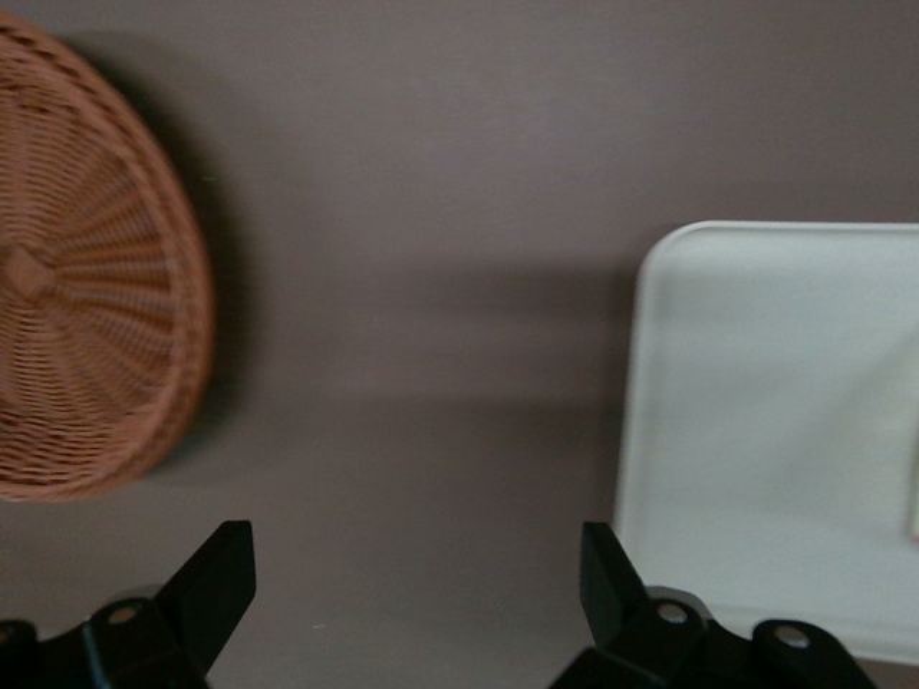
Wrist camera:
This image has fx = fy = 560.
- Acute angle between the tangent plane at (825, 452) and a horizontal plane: 1°
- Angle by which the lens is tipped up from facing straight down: 18°
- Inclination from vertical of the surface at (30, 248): 89°
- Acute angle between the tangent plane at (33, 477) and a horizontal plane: 57°
